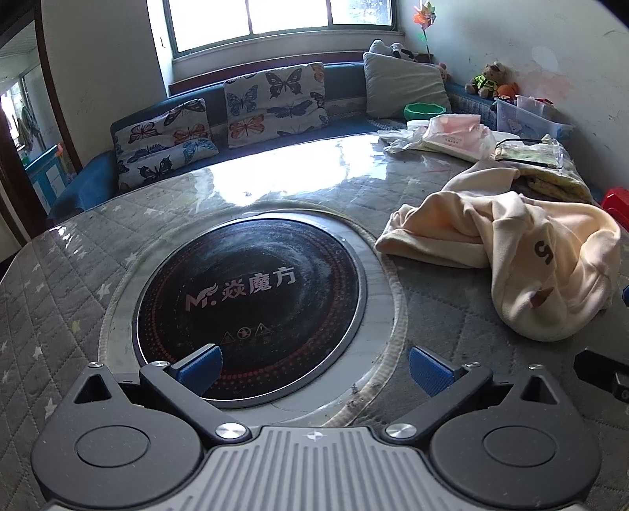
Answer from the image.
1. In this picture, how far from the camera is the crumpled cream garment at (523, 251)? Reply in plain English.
Approximately 20.8 cm.
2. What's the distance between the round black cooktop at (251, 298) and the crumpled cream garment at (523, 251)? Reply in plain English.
24.8 cm
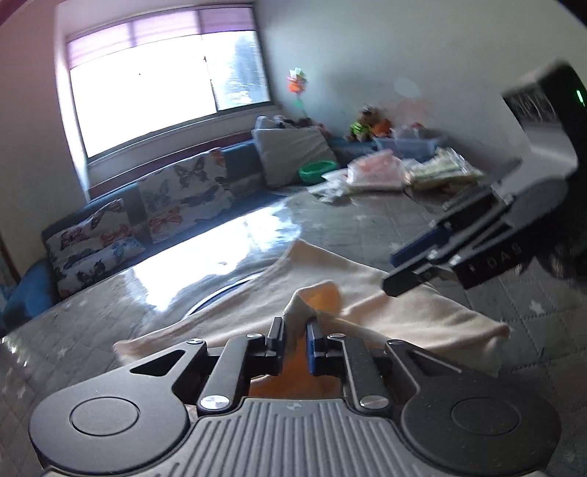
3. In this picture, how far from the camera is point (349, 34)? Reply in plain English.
Approximately 155.0 cm.
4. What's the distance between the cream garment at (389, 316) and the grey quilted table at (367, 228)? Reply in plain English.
20.1 cm
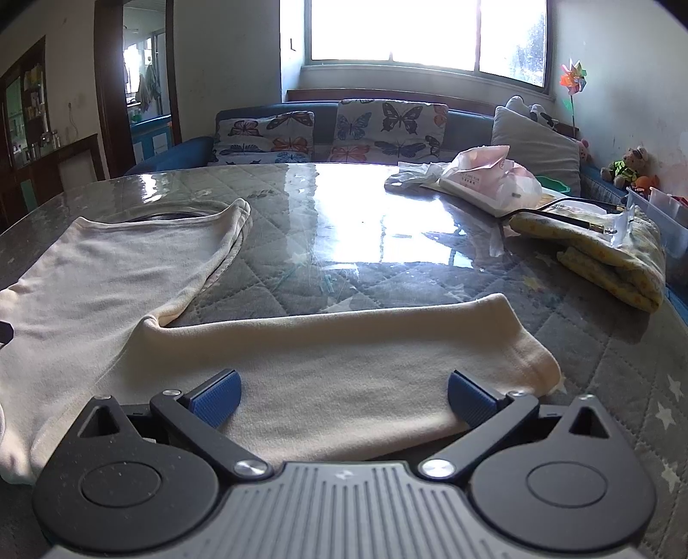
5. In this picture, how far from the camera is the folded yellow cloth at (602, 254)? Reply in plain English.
Approximately 21.6 cm.
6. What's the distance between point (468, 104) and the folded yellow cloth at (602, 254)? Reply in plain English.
220.5 cm
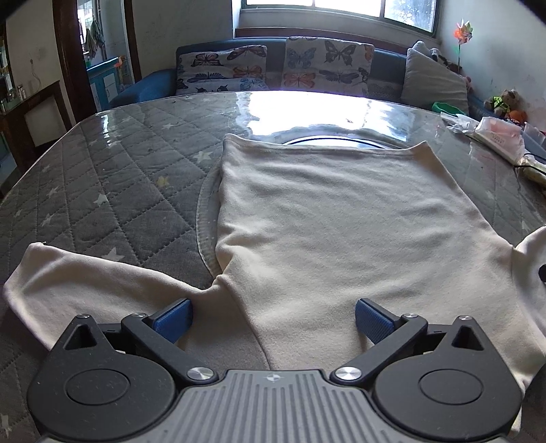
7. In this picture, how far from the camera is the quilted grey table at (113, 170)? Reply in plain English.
Approximately 27.1 cm.
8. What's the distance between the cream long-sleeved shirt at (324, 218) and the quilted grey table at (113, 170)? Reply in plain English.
26.9 cm
